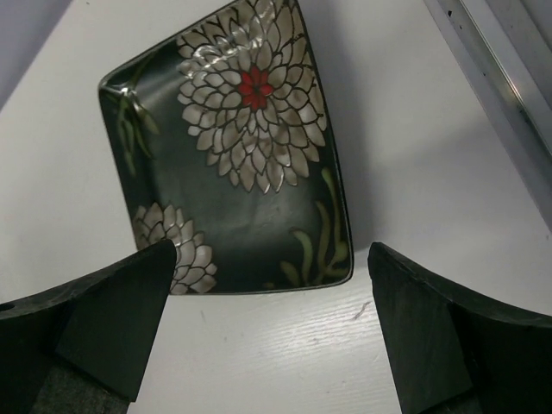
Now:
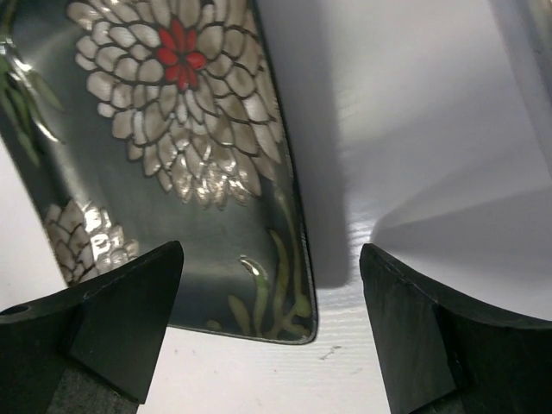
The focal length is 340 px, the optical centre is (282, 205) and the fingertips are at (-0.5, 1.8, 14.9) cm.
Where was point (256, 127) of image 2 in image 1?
[307, 126]
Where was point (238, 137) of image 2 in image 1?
[293, 137]
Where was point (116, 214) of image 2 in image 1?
[190, 210]
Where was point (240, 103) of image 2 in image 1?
[296, 113]
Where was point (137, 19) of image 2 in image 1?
[227, 68]
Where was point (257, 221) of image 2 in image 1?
[305, 196]
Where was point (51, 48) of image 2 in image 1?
[161, 92]
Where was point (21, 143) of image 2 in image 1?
[125, 160]
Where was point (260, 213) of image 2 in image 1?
[307, 190]
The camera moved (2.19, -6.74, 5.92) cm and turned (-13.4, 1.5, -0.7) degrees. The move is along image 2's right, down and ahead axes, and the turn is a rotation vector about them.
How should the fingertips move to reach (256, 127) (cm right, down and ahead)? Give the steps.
Same point in image 1: (307, 126)
Lens distortion: small
Corrected for the turn = (307, 126) rotated by (13.4, -1.5, 0.7) degrees = (301, 36)
Shift in y = 36 - 127 = -91 px
Pixels from centre = 36 - 205 = -169 px
Depth = (focal length · move down - pixels from centre · move ahead) / shift = (340 · (-6.74) - (-169) · 5.92) / (-91) = (-2291.6 - (-1000.48)) / (-91) = -1291.12 / (-91) = 14.2 cm
Right of the camera = (x - centre x) · depth / focal length = (256 - 282) · 14.2 / 340 = -1.1 cm
Down from the camera = (y - centre y) · depth / focal length = (127 - 205) · 14.2 / 340 = -3.3 cm
From the fingertips = (right, down, depth) - fingertips = (-1.1, -3.3, 14.2) - (-0.5, 1.8, 14.9) = (-0.6, -5.1, -0.7) cm
Between the fingers? no
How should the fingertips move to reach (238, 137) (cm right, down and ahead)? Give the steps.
Same point in image 1: (293, 137)
Lens distortion: small
Corrected for the turn = (293, 137) rotated by (13.4, -1.5, 0.7) degrees = (286, 49)
Shift in y = 49 - 137 = -88 px
Pixels from centre = 49 - 205 = -156 px
Depth = (focal length · move down - pixels from centre · move ahead) / shift = (340 · (-6.74) - (-156) · 5.92) / (-88) = (-2291.6 - (-923.52)) / (-88) = -1368.08 / (-88) = 15.5 cm
Right of the camera = (x - centre x) · depth / focal length = (238 - 282) · 15.5 / 340 = -2.0 cm
Down from the camera = (y - centre y) · depth / focal length = (137 - 205) · 15.5 / 340 = -3.1 cm
From the fingertips = (right, down, depth) - fingertips = (-2.0, -3.1, 15.5) - (-0.5, 1.8, 14.9) = (-1.5, -4.9, 0.6) cm
Between the fingers? no
